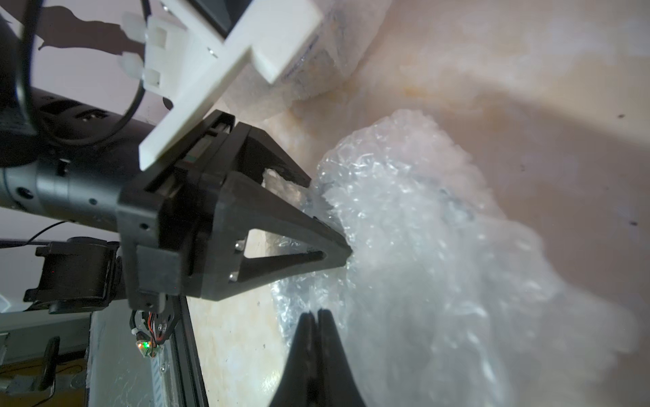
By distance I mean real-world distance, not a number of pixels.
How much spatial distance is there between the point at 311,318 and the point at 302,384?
0.027 metres

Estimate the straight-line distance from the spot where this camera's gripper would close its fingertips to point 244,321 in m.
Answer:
0.187

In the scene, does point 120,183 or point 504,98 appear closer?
point 120,183

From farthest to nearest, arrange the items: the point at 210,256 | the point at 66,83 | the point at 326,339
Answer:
the point at 66,83, the point at 210,256, the point at 326,339

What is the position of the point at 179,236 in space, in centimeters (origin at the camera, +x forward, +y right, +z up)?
(9.5, -5.7, -1.5)

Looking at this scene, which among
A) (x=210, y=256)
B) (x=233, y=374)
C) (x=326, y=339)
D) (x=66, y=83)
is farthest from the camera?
(x=66, y=83)

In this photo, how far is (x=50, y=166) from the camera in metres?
0.100

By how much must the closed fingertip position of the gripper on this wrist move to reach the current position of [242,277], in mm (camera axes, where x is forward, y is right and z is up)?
(27, -41, 11)

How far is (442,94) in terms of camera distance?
15.5 cm

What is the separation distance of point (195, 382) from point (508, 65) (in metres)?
0.416

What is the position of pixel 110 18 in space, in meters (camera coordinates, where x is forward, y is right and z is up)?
(0.422, -0.387, 0.310)

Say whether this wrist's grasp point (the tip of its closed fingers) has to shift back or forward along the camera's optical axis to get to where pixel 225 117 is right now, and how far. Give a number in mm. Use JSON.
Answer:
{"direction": "forward", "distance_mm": 57}

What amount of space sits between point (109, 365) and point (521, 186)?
0.786 metres

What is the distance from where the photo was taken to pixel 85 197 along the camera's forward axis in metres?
0.105

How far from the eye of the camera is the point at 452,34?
0.159 m

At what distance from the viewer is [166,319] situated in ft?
1.111

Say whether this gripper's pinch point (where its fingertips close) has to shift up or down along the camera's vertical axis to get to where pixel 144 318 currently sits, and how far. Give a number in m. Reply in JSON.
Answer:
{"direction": "down", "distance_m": 0.137}

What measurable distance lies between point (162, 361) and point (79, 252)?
0.614ft

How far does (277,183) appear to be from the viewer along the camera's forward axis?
0.481 ft

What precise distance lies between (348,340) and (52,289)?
36.4 cm

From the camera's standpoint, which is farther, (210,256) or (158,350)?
(158,350)

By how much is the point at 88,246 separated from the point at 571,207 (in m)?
0.480

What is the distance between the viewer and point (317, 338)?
0.252ft

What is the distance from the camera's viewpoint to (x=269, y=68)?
8.7cm

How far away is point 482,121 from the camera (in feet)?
0.450

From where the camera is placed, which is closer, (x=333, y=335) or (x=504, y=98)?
(x=333, y=335)

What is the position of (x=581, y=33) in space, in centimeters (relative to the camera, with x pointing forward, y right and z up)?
(11.7, 13.6, 7.9)
